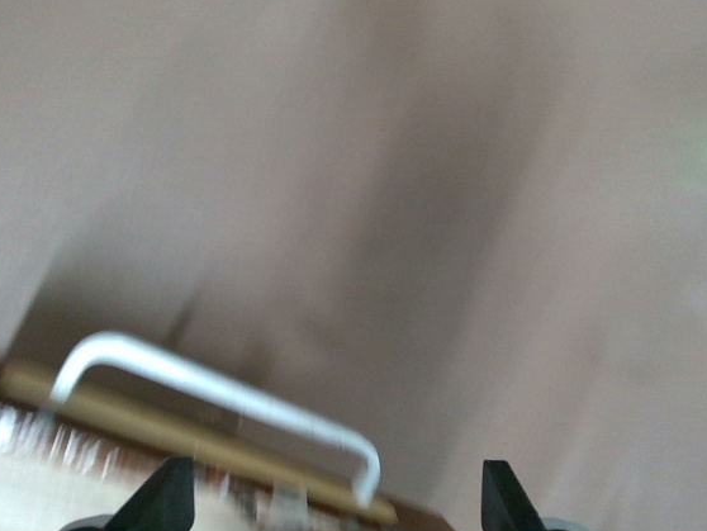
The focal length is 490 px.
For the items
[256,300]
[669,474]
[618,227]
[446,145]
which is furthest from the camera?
[669,474]

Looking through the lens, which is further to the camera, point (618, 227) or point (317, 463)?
point (618, 227)

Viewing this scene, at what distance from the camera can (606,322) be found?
48.7 centimetres

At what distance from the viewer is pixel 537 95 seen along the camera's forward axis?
0.46 metres

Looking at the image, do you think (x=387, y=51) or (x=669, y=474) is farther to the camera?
(x=669, y=474)

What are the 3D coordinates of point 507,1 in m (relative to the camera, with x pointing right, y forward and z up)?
(0.138, 0.443, 0.236)

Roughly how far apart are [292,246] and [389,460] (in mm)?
208

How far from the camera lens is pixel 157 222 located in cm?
37.2

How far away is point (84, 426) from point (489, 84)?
0.40 metres

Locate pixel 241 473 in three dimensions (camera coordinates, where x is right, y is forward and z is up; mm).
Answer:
(-58, 250, -107)

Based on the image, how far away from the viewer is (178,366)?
0.27 meters

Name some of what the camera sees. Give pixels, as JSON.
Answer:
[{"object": "handle", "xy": [214, 389]}]

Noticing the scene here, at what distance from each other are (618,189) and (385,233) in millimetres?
251

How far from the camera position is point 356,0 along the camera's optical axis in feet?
1.33

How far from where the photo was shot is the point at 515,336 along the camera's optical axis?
0.46m

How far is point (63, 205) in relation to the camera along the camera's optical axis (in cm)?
35.6

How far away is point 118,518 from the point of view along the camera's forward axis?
11.6cm

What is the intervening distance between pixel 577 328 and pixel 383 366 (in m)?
0.21
